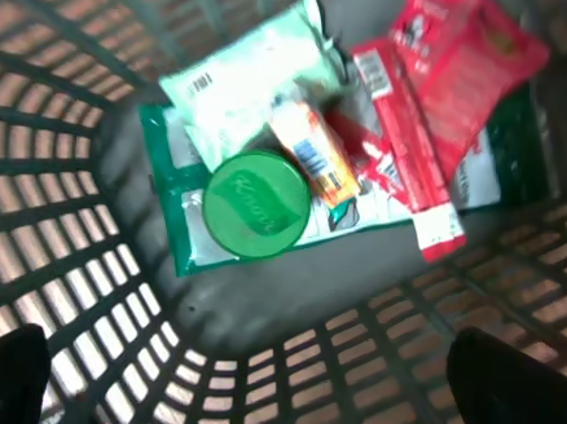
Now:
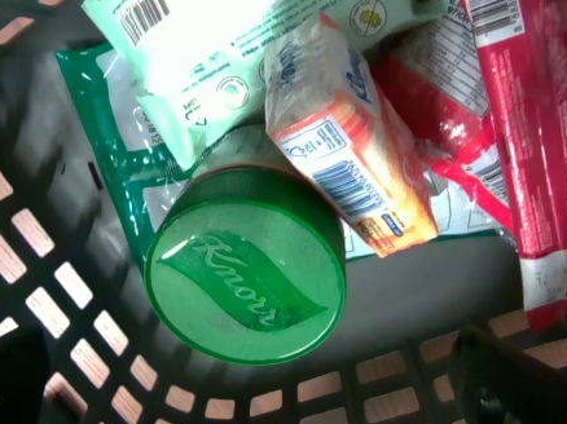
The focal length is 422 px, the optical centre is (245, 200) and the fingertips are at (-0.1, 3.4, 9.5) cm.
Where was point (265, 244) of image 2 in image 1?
[268, 178]
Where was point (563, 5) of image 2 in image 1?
[412, 81]
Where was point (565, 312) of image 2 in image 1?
[443, 251]
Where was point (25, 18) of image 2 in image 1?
[129, 86]
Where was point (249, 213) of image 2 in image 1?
[261, 160]
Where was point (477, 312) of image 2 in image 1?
[402, 279]
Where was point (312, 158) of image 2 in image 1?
[290, 134]
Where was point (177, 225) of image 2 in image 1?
[221, 171]
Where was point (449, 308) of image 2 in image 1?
[382, 279]
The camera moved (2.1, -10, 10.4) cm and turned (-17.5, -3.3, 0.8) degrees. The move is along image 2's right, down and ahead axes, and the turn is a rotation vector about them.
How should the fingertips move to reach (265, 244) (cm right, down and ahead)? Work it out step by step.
Same point in image 1: (268, 178)
Lens distortion: small
Without the rotation = (268, 178) rotated by (17.5, 3.3, -0.8) degrees = (294, 41)
Shift in y = 41 − 244 = -203 px
Pixels from centre = 41 − 200 = -159 px
Depth = (focal length × move down − pixels from centre × move ahead) ÷ shift = (422 × (-10) − (-159) × 10.4) ÷ (-203) = (-4220 − (-1653.6)) ÷ (-203) = -2566.4 ÷ (-203) = 12.6 cm
Right of the camera = (x − centre x) × depth ÷ focal length = (265 − 245) × 12.6 ÷ 422 = 0.6 cm
Down from the camera = (y − centre y) × depth ÷ focal length = (244 − 200) × 12.6 ÷ 422 = 1.3 cm
Offset = (right, down, depth) − fingertips = (0.6, 1.3, 12.6) − (-0.1, 3.4, 9.5) = (0.7, -2.1, 3.1) cm
Would closing now pinch that exact spot? no
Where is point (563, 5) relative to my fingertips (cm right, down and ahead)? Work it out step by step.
Same point in image 1: (412, 81)
Lens distortion: small
Without the rotation = (412, 81) rotated by (17.5, 3.3, -0.8) degrees = (467, -86)
Shift in x = 467 − 563 = -96 px
Pixels from centre = 467 − 245 = 222 px
Depth = (focal length × move right − pixels from centre × move ahead) ÷ shift = (422 × 2.1 − 222 × 10.4) ÷ (-96) = (886.2 − 2308.8) ÷ (-96) = -1422.6 ÷ (-96) = 14.8 cm
Right of the camera ≈ 11.3 cm
Down from the camera ≈ -6.9 cm
Offset = (right, down, depth) − fingertips = (11.3, -6.9, 14.8) − (-0.1, 3.4, 9.5) = (11.4, -10.3, 5.3) cm
Would closing now pinch that exact spot? no
